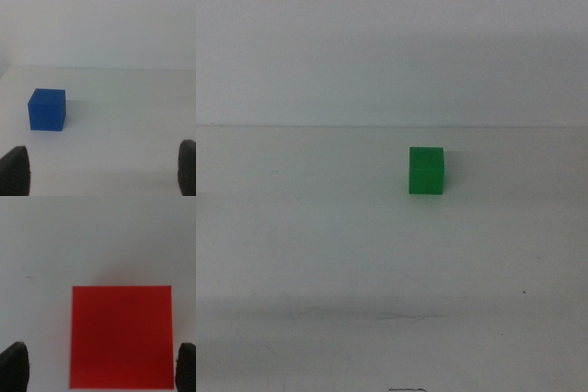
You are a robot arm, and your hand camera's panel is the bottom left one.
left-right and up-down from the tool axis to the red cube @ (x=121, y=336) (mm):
right: 10; up: 11
